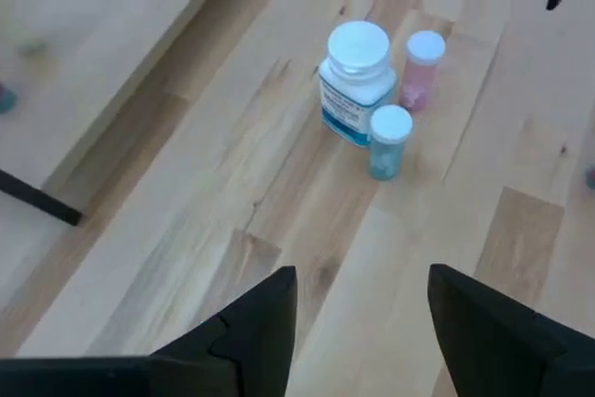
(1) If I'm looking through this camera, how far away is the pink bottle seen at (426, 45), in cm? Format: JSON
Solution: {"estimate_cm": 26.6}
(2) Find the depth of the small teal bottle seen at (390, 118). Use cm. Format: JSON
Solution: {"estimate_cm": 24.5}
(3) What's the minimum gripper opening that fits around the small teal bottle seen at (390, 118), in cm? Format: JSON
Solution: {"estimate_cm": 2.4}
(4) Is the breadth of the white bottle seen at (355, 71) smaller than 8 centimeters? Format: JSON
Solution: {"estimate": true}
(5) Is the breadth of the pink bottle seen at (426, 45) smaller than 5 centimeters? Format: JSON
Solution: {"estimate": true}
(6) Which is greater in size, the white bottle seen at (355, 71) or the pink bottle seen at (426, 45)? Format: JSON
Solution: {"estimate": "white bottle"}
